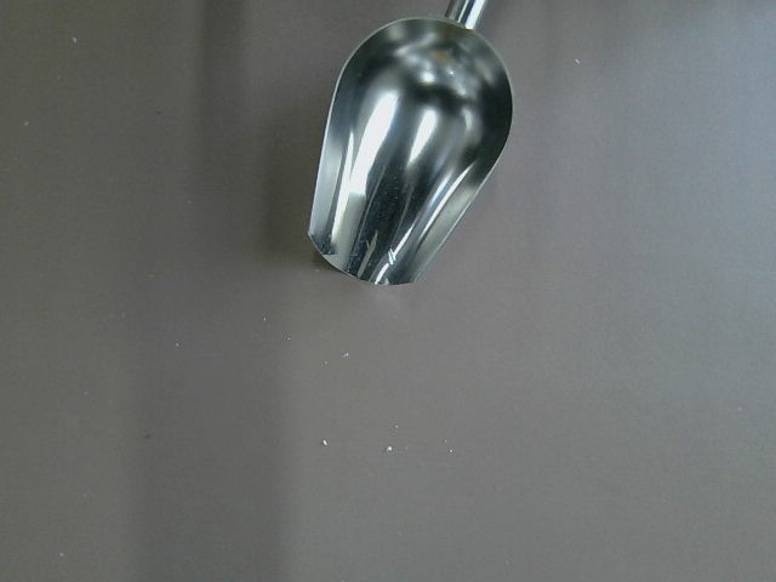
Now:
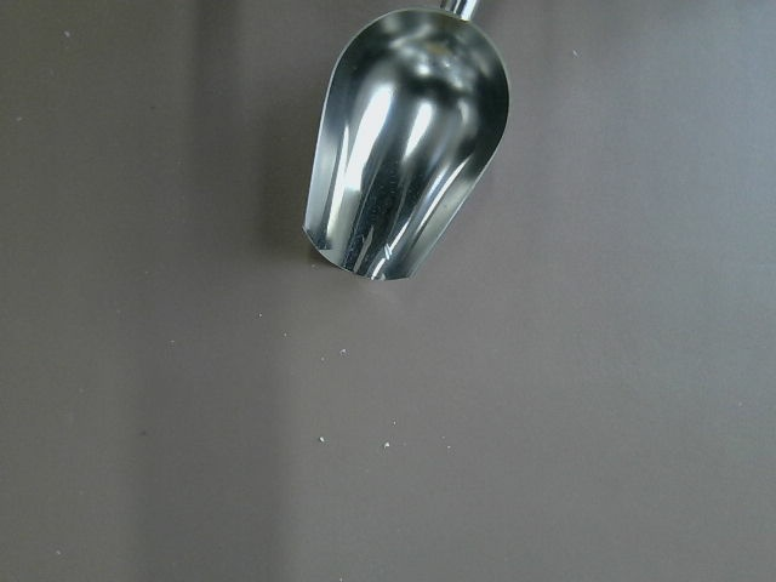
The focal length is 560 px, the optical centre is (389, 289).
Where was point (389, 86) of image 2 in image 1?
[394, 93]
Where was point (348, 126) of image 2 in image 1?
[353, 132]
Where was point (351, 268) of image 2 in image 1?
[354, 273]
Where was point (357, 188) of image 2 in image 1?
[361, 193]
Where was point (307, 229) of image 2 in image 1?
[311, 234]
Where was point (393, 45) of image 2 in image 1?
[398, 53]
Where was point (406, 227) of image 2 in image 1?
[410, 232]
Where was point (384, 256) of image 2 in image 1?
[388, 261]
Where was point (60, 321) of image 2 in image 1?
[65, 324]
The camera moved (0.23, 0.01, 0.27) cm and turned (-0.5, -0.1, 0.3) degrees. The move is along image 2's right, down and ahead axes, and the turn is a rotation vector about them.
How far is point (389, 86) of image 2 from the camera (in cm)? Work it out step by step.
Match in image 1: (394, 93)
Lens distortion: small
Corrected for the turn = (394, 93) rotated by (0.5, 0.1, -0.3) degrees = (394, 87)
Disparity in x = 394 - 389 = 5 px, too small to triangulate
Depth by eye ≈ 30.4 cm
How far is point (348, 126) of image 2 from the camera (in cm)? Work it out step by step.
Match in image 1: (353, 132)
Lens distortion: small
Corrected for the turn = (353, 132) rotated by (0.5, 0.1, -0.3) degrees = (353, 127)
Disparity in x = 353 - 348 = 5 px, too small to triangulate
Depth by eye ≈ 30.3 cm
